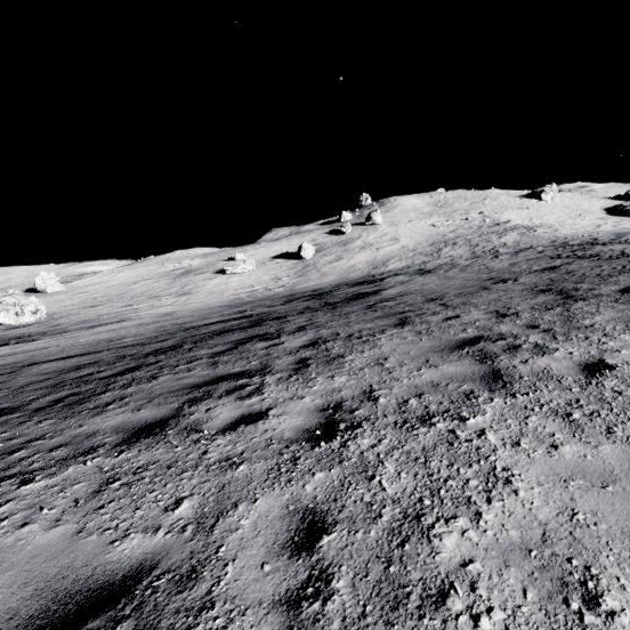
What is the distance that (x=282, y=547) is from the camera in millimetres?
2233

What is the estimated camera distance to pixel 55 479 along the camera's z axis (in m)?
3.39

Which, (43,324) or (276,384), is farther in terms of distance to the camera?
(43,324)

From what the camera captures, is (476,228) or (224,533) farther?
(476,228)

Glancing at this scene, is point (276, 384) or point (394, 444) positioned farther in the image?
point (276, 384)

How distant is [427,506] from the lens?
7.93ft

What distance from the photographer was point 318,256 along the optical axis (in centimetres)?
4780

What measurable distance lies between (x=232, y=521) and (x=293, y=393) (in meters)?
2.37

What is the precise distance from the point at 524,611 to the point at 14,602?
8.90 ft

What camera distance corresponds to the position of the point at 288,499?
105 inches

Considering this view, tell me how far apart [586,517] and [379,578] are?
1.29 meters

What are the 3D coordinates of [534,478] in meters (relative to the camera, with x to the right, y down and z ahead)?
(1.53, 1.14, 2.55)

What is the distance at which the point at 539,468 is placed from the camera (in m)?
2.65

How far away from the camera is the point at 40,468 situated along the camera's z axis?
144 inches

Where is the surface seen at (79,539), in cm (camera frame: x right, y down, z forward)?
(-163, 155, 255)

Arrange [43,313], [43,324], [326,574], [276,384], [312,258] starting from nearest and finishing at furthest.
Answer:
1. [326,574]
2. [276,384]
3. [43,324]
4. [43,313]
5. [312,258]

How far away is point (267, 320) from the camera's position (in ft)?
44.7

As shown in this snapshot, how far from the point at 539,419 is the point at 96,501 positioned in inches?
152

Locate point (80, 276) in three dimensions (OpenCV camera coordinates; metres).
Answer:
(-34.00, -5.54, 52.99)

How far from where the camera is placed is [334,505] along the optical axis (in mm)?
2541

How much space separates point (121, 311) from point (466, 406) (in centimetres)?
3476

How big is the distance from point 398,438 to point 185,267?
5283 cm

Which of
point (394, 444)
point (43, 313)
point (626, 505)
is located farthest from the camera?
point (43, 313)
